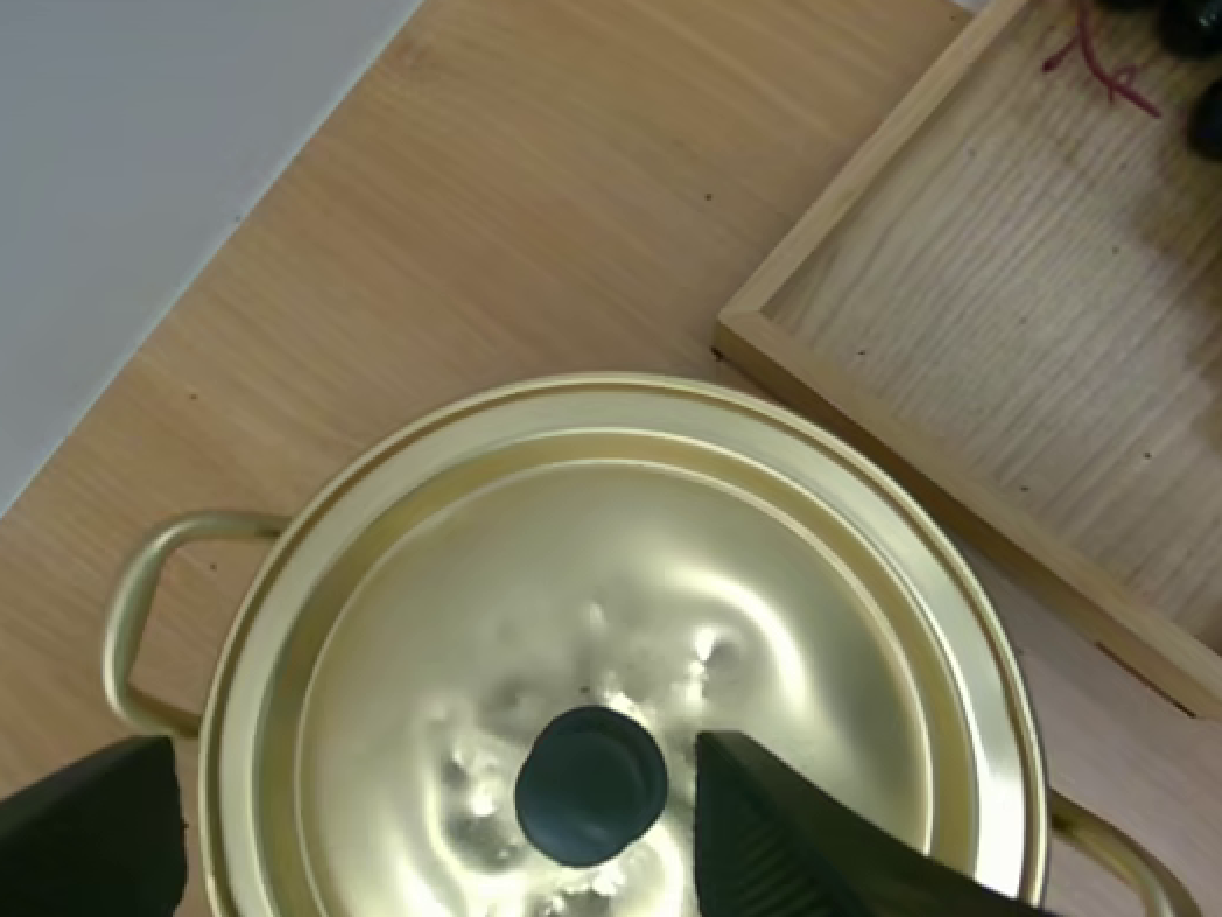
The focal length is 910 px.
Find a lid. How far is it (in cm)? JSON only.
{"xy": [749, 621], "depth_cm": 18.5}
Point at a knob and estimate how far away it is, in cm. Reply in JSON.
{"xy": [591, 785], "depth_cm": 15.9}
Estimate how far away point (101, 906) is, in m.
0.096
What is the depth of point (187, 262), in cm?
29.6
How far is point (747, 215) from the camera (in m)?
0.267
